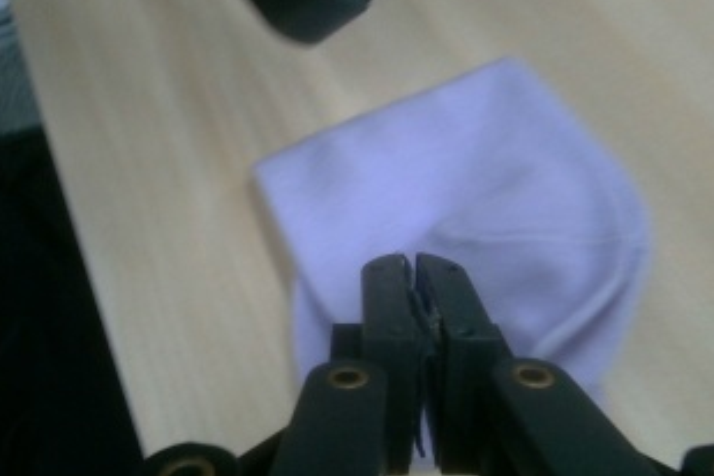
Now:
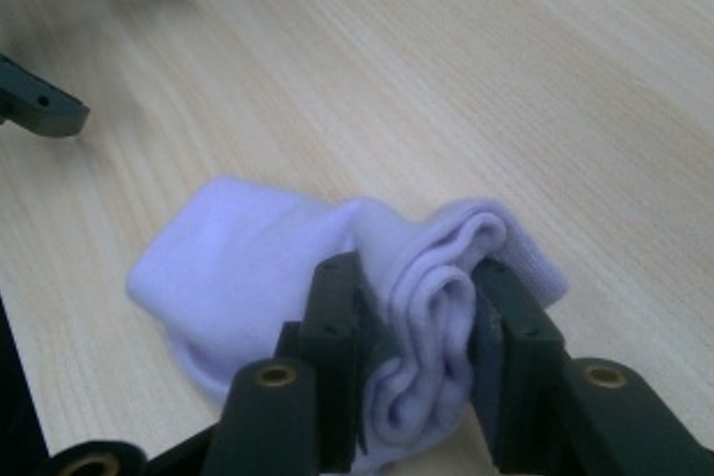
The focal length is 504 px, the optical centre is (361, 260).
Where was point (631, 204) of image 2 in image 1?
[712, 247]
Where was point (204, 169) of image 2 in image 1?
[307, 137]
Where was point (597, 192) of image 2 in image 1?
[683, 231]
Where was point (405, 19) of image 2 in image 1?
[516, 36]
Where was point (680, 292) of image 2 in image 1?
out of view
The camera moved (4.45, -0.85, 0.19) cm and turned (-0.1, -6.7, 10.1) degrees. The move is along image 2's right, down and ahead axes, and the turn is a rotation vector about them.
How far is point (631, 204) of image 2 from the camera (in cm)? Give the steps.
In image 1: (712, 247)
Lens distortion: small
Without the rotation = (712, 247) rotated by (0.1, 6.7, -10.1) degrees = (799, 172)
Shift in x = 799 - 631 = 168 px
Pixels from centre = 799 - 361 = 438 px
Depth = (focal length * move right - pixels from centre * move ahead) / shift = (504 * 4.45 - 438 * 0.19) / 168 = (2242.8 - 83.22) / 168 = 2159.58 / 168 = 12.9 cm
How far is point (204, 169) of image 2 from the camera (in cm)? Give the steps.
In image 1: (307, 137)
Lens distortion: small
Without the rotation = (307, 137) rotated by (0.1, 6.7, -10.1) degrees = (345, 143)
Shift in x = 345 - 204 = 141 px
Pixels from centre = 345 - 361 = -16 px
Depth = (focal length * move right - pixels from centre * move ahead) / shift = (504 * 4.45 - (-16) * 0.19) / 141 = (2242.8 - (-3.04)) / 141 = 2245.84 / 141 = 15.9 cm
